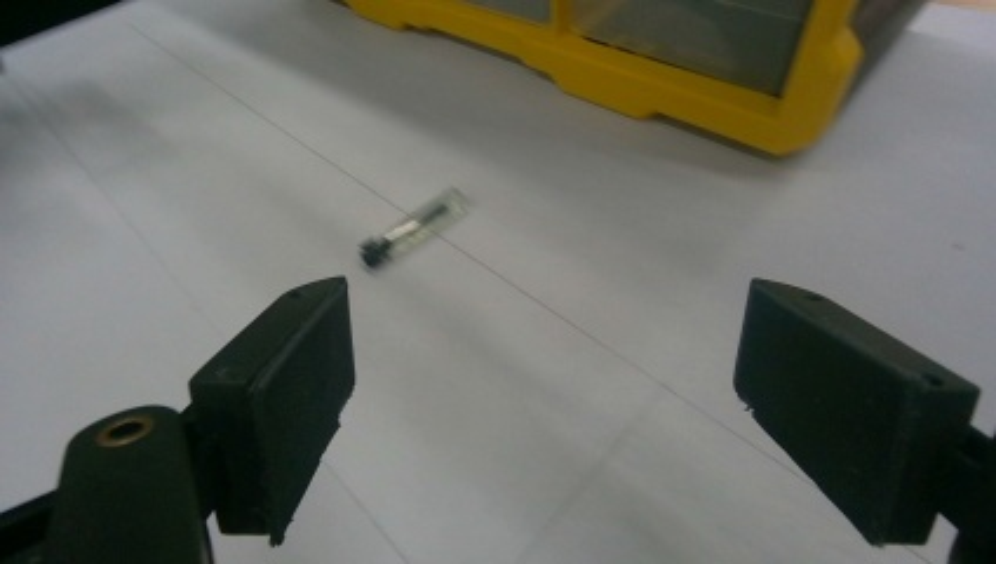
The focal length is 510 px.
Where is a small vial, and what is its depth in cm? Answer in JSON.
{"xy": [445, 210], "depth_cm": 23.4}
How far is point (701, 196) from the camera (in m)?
0.22
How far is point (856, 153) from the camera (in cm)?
22.2
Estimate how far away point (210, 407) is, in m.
0.06
